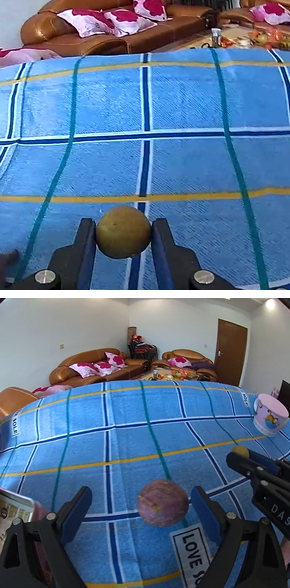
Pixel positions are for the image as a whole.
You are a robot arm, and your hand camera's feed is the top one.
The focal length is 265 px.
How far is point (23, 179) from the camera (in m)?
0.236
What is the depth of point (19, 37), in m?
2.206
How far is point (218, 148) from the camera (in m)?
0.231
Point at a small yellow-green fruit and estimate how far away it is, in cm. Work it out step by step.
Location: (122, 232)
Edge pixels: (120, 206), (125, 258)
Apparent size = sqrt((125 - 120)**2 + (258 - 206)**2) = 52 px
True size ~ 2.3 cm
Distance = focal length * true size / apparent size = 265 * 2.3 / 52 = 11.7 cm
